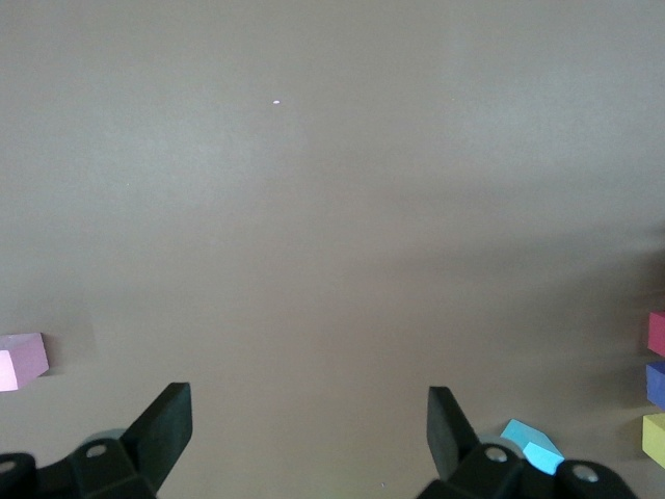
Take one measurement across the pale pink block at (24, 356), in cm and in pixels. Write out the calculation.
True span ≈ 7.2 cm
Edge pixels: (24, 334), (24, 385)
Apparent span = 385 - 334 = 51 px
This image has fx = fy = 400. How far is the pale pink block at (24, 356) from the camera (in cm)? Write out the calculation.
Distance from the camera = focal length * true span / apparent span = 400 * 7.2 / 51 = 56.5 cm
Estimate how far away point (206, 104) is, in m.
0.535
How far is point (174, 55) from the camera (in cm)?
52.2
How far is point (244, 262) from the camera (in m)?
0.580
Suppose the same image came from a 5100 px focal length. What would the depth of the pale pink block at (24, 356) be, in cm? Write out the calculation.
Distance from the camera = focal length * true span / apparent span = 5100 * 7.2 / 51 = 720.0 cm
